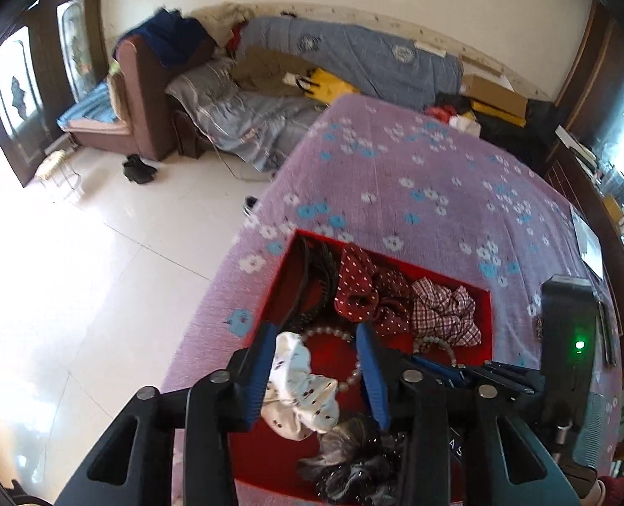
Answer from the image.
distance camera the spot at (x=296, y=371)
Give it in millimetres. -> 153 mm
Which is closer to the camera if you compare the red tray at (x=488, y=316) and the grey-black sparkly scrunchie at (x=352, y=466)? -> the grey-black sparkly scrunchie
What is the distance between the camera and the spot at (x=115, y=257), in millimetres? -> 1081 mm
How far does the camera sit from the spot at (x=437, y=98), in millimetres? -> 1140 mm
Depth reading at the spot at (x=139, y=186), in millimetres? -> 1360 mm
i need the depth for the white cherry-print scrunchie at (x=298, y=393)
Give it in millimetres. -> 144 mm
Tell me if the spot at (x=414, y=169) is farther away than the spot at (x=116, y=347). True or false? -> false
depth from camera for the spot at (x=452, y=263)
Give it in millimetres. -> 300 mm
